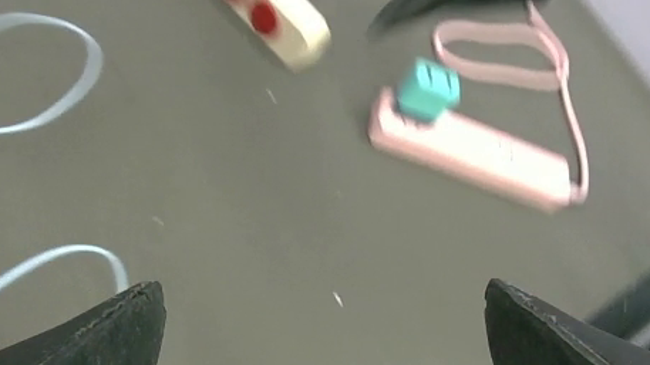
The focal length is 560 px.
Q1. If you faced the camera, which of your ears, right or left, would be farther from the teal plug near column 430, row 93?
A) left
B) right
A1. B)

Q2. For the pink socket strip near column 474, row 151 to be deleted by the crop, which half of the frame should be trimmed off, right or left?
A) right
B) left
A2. A)

